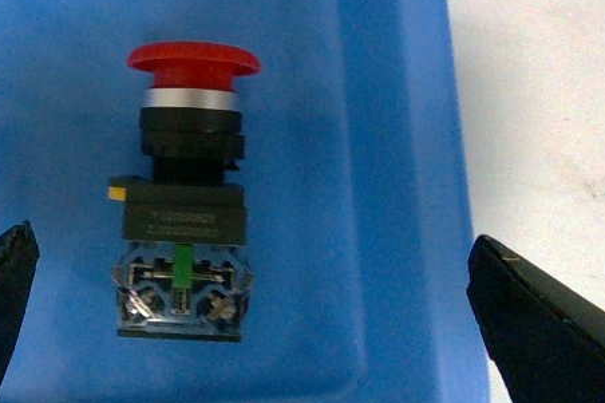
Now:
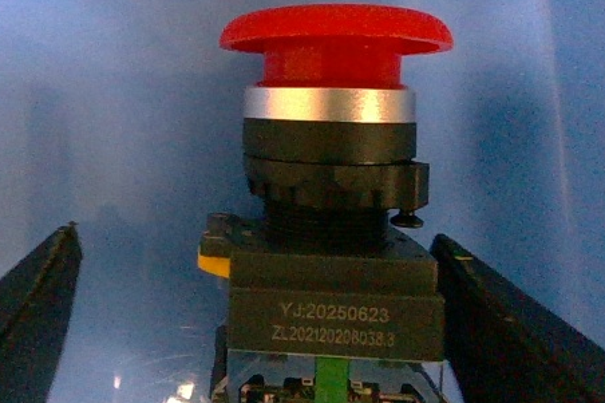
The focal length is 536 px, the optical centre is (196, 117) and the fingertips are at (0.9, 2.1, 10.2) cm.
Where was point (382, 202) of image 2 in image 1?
[215, 155]
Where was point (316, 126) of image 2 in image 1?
[179, 110]
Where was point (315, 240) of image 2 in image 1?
[178, 180]
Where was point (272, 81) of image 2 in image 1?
[157, 85]
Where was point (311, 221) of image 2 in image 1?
[176, 168]
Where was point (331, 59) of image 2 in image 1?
[191, 73]
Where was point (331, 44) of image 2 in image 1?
[191, 64]
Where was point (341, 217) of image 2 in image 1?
[194, 166]
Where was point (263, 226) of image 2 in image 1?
[151, 175]
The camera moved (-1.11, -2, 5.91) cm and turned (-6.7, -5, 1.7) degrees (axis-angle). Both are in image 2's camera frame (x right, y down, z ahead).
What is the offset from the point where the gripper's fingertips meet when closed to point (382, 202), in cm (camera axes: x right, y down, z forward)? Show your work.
Match in image 1: (215, 155)
Lens distortion: small
Without the rotation = (215, 155) rotated by (6.7, 5, -1.7) degrees = (262, 91)
Parallax in x = 262 - 382 = -120 px
Pixels from centre = 262 - 196 = 66 px
Depth = (focal length * move right - pixels from centre * move ahead) / parallax = (536 * (-1.11) - 66 * 5.91) / (-120) = (-594.96 - 390.06) / (-120) = -985.02 / (-120) = 8.2 cm
Right of the camera = (x - centre x) * depth / focal length = (382 - 196) * 8.2 / 536 = 2.8 cm
Down from the camera = (y - centre y) * depth / focal length = (202 - 117) * 8.2 / 536 = 1.3 cm
Offset = (right, down, depth) - fingertips = (2.8, 1.3, 8.2) - (0.9, 2.1, 10.2) = (1.9, -0.8, -2.0) cm
Would the fingertips close on that exact spot? maybe
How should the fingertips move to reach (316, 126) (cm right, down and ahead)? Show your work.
Match in image 1: (179, 110)
Lens distortion: small
Without the rotation = (179, 110) rotated by (6.7, 5, -1.7) degrees = (225, 47)
Parallax in x = 225 - 316 = -91 px
Pixels from centre = 225 - 196 = 29 px
Depth = (focal length * move right - pixels from centre * move ahead) / parallax = (536 * (-1.11) - 29 * 5.91) / (-91) = (-594.96 - 171.39) / (-91) = -766.35 / (-91) = 8.4 cm
Right of the camera = (x - centre x) * depth / focal length = (316 - 196) * 8.4 / 536 = 1.9 cm
Down from the camera = (y - centre y) * depth / focal length = (126 - 117) * 8.4 / 536 = 0.1 cm
Offset = (right, down, depth) - fingertips = (1.9, 0.1, 8.4) - (0.9, 2.1, 10.2) = (1.0, -2.0, -1.8) cm
Would the fingertips close on that exact spot? no
